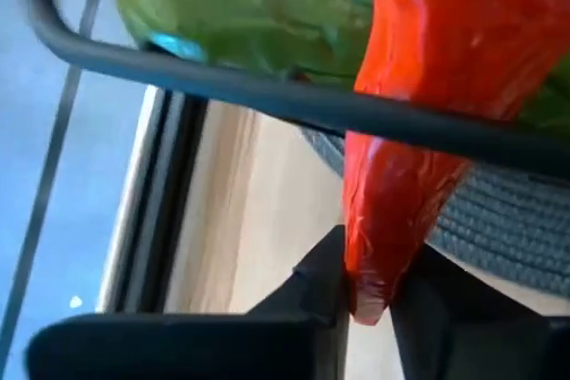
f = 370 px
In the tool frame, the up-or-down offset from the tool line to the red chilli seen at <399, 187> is 0.033 metres up.
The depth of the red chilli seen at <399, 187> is 0.061 metres.
